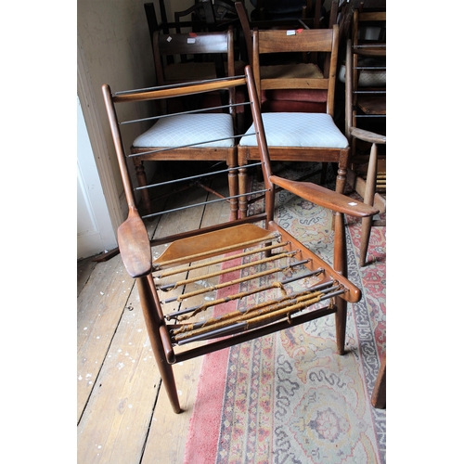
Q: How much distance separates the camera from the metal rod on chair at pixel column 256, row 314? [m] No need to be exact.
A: 1.7
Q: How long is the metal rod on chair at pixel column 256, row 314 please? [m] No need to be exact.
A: 0.5
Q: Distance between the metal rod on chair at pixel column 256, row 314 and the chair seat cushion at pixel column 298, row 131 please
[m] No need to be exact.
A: 1.0
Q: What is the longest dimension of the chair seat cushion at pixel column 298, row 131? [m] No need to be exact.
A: 0.4
